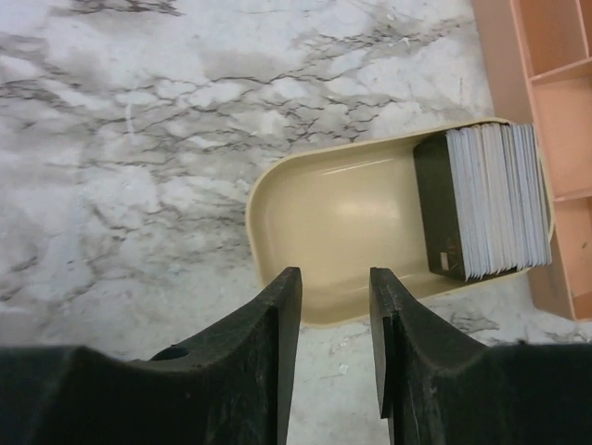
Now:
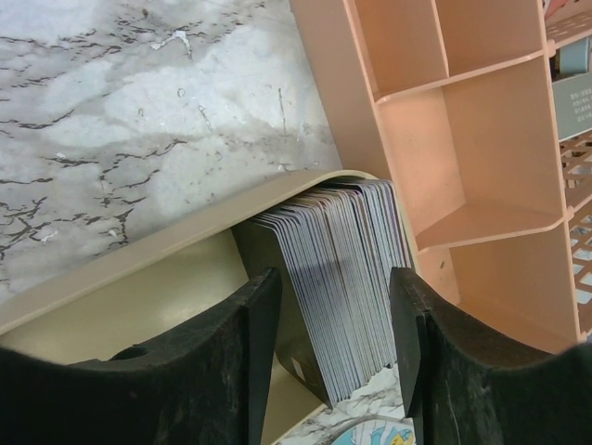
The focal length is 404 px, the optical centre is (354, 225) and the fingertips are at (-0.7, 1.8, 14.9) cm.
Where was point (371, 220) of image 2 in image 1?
[514, 145]
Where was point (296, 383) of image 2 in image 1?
[437, 276]
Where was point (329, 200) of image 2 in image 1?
[485, 126]
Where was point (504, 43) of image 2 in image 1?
out of view
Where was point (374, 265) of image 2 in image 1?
[512, 176]
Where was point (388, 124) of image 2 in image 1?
[538, 99]
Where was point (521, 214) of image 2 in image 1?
out of view
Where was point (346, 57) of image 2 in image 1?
[510, 51]
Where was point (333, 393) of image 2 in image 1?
[468, 268]
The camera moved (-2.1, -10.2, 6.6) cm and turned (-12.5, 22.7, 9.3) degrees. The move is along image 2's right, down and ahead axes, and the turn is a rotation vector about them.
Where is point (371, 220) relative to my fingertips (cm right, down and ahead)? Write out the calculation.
In image 1: (514, 145)
Lens distortion: small
Without the rotation = (514, 145) rotated by (12.5, -22.7, -9.3) degrees = (329, 43)
Disparity in y = 43 - 220 = -177 px
Pixels from centre = 43 - 225 = -182 px
Depth = (focal length * move down - pixels from centre * move ahead) / disparity = (404 * (-10.2) - (-182) * 6.6) / (-177) = (-4120.8 - (-1201.2)) / (-177) = -2919.6 / (-177) = 16.5 cm
Right of the camera = (x - centre x) * depth / focal length = (371 - 354) * 16.5 / 404 = 0.7 cm
Down from the camera = (y - centre y) * depth / focal length = (220 - 225) * 16.5 / 404 = -0.2 cm
Offset = (right, down, depth) - fingertips = (0.7, -0.2, 16.5) - (-0.7, 1.8, 14.9) = (1.4, -2.0, 1.6) cm
Would closing now pinch that exact spot? no
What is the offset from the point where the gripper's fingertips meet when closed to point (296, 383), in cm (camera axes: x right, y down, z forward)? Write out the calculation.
In image 1: (437, 276)
Lens distortion: small
Without the rotation = (437, 276) rotated by (12.5, -22.7, -9.3) degrees = (275, 186)
Disparity in y = 186 - 383 = -197 px
Pixels from centre = 186 - 225 = -39 px
Depth = (focal length * move down - pixels from centre * move ahead) / disparity = (404 * (-10.2) - (-39) * 6.6) / (-197) = (-4120.8 - (-257.4)) / (-197) = -3863.4 / (-197) = 19.6 cm
Right of the camera = (x - centre x) * depth / focal length = (296 - 354) * 19.6 / 404 = -2.8 cm
Down from the camera = (y - centre y) * depth / focal length = (383 - 225) * 19.6 / 404 = 7.7 cm
Offset = (right, down, depth) - fingertips = (-2.8, 7.7, 19.6) - (-0.7, 1.8, 14.9) = (-2.1, 5.9, 4.7) cm
Would closing now pinch that exact spot? no
